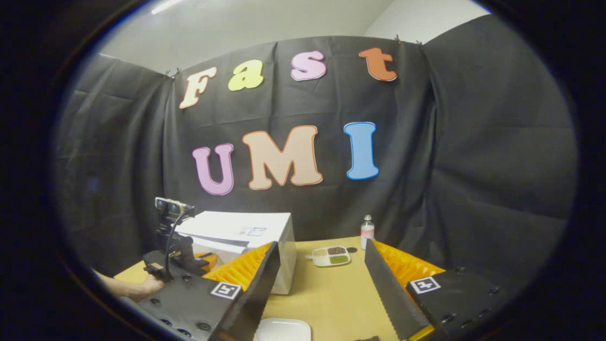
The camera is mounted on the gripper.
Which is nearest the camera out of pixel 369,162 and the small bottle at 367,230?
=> the small bottle at 367,230
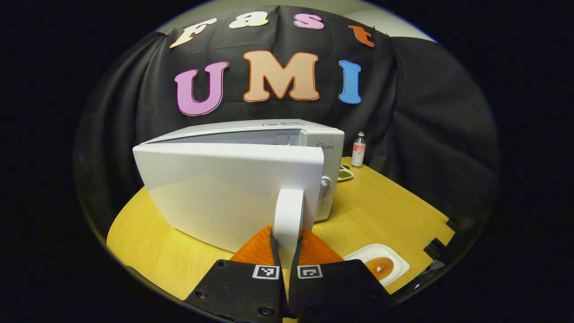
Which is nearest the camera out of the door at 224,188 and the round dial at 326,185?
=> the door
